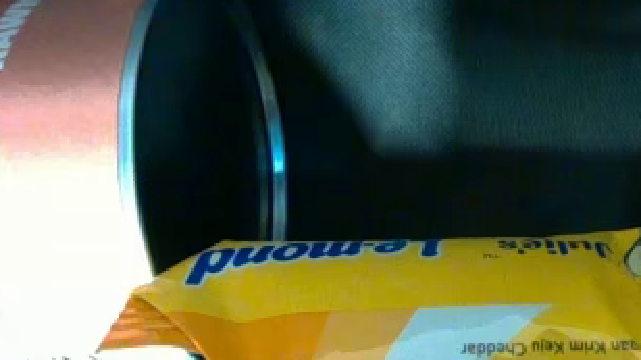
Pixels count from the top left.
Next, the distance between the point at (469, 1) and the point at (321, 333). Use mm.
86 millimetres.
Next, the distance between the point at (223, 34) and the point at (350, 3). Use mm.
27 millimetres.
What's the distance between the point at (331, 84) and the point at (252, 271)? Use mm.
76 millimetres.
What is the depth value of the point at (223, 34)? Use mm.
132 millimetres.
how far away is the point at (469, 1) from the camera in this shot
Use mm.
135 millimetres.
Would you say the point at (13, 292) or the point at (321, 333) is farther from the camera?
The point at (13, 292).
For this image, determine the depth of the point at (331, 84). Use mm.
149 millimetres.
